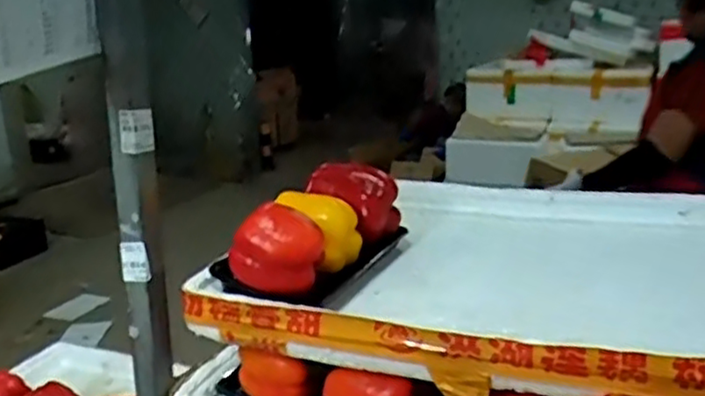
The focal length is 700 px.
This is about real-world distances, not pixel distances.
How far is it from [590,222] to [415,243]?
235mm

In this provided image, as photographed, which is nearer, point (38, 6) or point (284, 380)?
point (38, 6)

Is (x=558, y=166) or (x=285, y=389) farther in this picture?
(x=558, y=166)

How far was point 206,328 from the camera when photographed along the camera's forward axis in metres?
0.673

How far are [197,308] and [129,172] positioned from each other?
0.146m

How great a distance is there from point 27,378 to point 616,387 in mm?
1072

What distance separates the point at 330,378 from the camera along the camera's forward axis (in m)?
0.668

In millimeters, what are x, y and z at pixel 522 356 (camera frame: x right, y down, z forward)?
(133, 125, 546)

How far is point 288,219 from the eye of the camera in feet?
2.200

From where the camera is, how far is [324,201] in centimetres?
75.7

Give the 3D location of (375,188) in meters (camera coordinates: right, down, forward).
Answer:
(0.027, -0.011, 0.816)

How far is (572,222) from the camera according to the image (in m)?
0.902

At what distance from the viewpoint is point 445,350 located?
1.879ft

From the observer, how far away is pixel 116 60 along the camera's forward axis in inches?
25.34

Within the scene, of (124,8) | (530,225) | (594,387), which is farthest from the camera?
(530,225)

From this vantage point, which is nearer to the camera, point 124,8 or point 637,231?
point 124,8

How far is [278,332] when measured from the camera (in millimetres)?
637

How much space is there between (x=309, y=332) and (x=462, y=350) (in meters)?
0.140

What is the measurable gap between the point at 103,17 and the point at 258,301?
0.978 ft

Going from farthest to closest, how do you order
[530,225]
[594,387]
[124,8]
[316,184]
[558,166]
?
[558,166] → [530,225] → [316,184] → [124,8] → [594,387]

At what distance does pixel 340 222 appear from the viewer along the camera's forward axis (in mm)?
747

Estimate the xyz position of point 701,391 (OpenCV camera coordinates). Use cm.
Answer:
(25.3, 14.0, 50.3)

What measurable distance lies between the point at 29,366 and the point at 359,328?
0.906 meters
